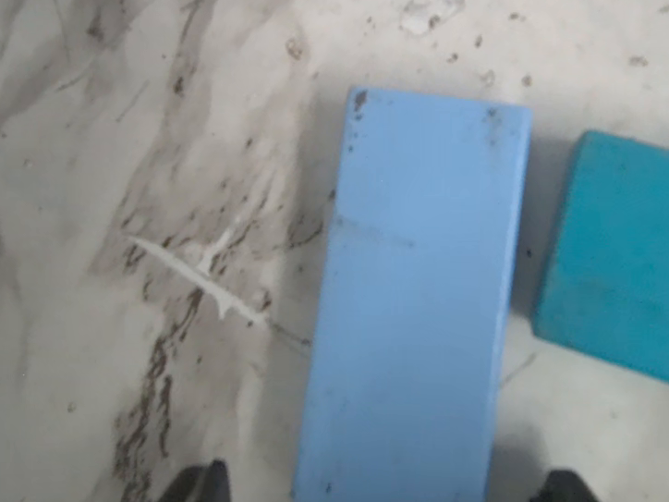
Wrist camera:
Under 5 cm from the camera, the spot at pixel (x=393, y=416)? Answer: Nope
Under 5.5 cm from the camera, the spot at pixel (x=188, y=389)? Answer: Nope
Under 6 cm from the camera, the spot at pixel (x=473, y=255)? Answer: Nope
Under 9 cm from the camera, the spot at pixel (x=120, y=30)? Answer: Nope
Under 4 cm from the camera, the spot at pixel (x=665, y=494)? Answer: Nope
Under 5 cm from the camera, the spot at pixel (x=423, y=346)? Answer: Nope
